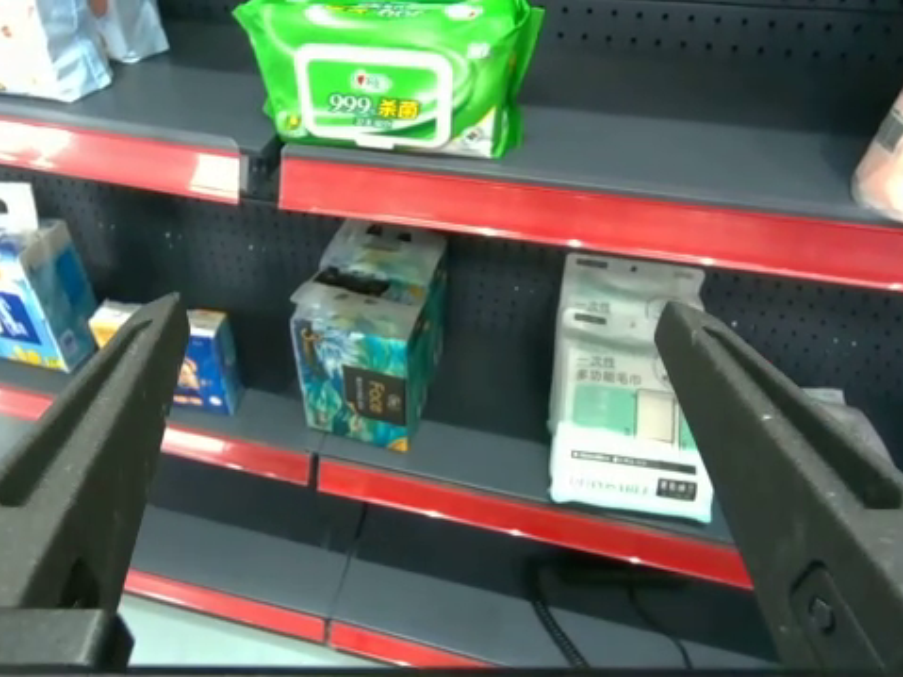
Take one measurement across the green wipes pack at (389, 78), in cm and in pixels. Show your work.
Real size ~ 19.0 cm
Edge pixels: (262, 78), (523, 78)
Size in the image = 523 - 262 = 261 px
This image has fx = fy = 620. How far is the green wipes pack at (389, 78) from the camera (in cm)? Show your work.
Depth = focal length * real size / size in the image = 620 * 19.0 / 261 = 45.1 cm
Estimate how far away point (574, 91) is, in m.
0.568
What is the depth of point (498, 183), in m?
0.449
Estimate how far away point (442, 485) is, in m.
0.707
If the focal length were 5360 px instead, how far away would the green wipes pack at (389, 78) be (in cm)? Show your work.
Depth = focal length * real size / size in the image = 5360 * 19.0 / 261 = 390.2 cm
